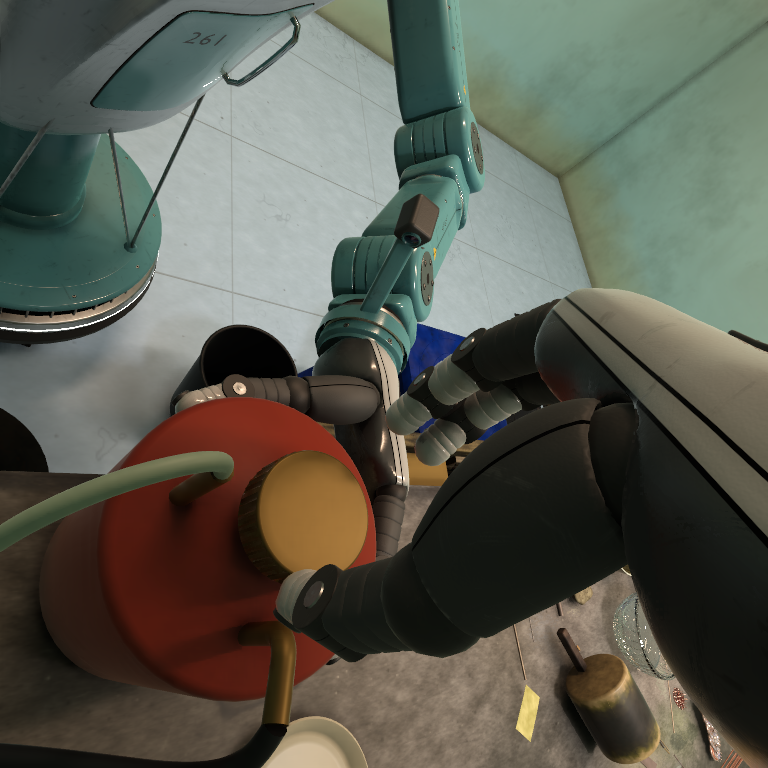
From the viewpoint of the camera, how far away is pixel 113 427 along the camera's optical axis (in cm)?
105.6

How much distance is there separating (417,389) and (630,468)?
0.114 metres

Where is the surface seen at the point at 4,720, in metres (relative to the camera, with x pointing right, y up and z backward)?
(-0.190, -0.168, -0.256)

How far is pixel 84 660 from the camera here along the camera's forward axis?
249 mm

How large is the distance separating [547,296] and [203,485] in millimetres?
2540

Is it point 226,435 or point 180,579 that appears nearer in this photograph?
point 180,579

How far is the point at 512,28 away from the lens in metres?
2.283

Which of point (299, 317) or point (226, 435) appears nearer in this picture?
point (226, 435)

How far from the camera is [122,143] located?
1.317 m

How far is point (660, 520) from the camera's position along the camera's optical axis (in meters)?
0.065

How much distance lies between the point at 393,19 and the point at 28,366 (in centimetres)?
90.3

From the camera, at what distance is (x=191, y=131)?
1.475 metres

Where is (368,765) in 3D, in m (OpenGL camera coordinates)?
(-0.011, -0.269, -0.361)

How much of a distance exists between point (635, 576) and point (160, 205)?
4.833 feet

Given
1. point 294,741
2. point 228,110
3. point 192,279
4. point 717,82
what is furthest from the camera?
point 717,82

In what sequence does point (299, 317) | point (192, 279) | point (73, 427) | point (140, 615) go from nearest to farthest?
point (140, 615), point (73, 427), point (192, 279), point (299, 317)

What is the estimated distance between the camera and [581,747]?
49.6 cm

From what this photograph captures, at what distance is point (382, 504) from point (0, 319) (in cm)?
81.6

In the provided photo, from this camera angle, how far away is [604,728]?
1.549 ft

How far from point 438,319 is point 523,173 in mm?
1493

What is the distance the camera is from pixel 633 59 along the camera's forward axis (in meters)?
2.495

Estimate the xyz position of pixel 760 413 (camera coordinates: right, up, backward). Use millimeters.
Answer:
(45, -4, -62)

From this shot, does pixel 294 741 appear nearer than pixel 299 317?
Yes
